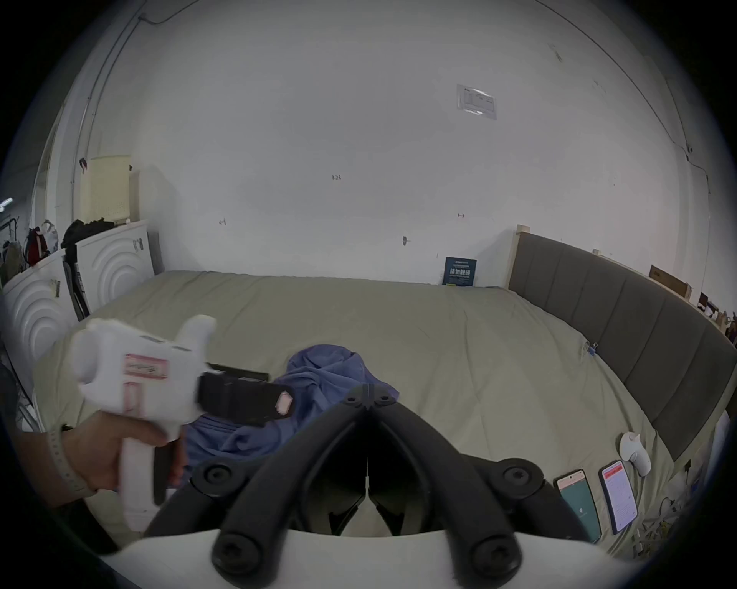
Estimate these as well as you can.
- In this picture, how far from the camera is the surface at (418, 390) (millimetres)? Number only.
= 396
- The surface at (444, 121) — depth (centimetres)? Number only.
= 78.0
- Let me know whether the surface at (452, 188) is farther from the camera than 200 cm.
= no
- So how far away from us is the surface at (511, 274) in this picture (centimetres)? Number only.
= 95.8
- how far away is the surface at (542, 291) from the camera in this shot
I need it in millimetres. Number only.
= 714
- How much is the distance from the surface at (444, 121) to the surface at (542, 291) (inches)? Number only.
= 35.0
